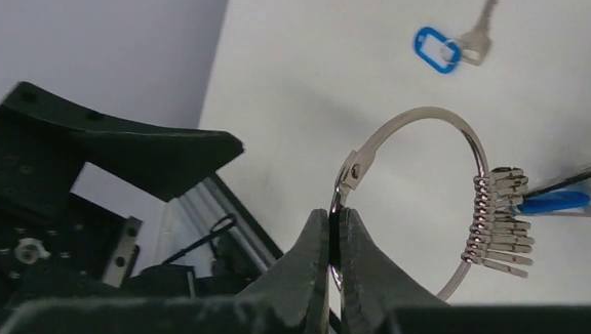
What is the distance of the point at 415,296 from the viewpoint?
0.075 meters

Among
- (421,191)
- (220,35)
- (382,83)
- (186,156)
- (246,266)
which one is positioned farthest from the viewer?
(220,35)

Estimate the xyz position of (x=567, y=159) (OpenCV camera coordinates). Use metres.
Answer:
(0.155, -0.004, 0.237)

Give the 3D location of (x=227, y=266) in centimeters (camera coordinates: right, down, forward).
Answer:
(-8.2, 12.2, 55.4)

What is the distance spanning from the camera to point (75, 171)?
25.1cm

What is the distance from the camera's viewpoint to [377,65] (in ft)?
1.211

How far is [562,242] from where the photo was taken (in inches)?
9.35

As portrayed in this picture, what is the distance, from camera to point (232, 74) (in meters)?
0.595

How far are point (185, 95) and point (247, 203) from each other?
0.242 meters

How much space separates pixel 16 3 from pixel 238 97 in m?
0.273

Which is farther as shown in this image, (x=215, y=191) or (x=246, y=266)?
(x=215, y=191)

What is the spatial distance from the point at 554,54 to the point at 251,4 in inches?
15.76

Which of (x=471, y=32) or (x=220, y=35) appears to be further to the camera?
(x=220, y=35)

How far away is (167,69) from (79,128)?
443 mm

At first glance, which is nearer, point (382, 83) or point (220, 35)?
point (382, 83)

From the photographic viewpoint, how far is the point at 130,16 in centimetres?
60.9

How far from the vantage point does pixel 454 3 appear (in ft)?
1.002

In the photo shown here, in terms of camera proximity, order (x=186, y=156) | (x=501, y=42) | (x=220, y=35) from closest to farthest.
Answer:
(x=186, y=156)
(x=501, y=42)
(x=220, y=35)

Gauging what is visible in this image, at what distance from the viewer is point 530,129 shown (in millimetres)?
256

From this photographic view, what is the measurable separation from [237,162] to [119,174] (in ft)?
1.024

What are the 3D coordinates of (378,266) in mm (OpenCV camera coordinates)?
(18, 21, 93)

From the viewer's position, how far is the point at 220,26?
0.663 m

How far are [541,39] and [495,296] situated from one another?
6.41 inches
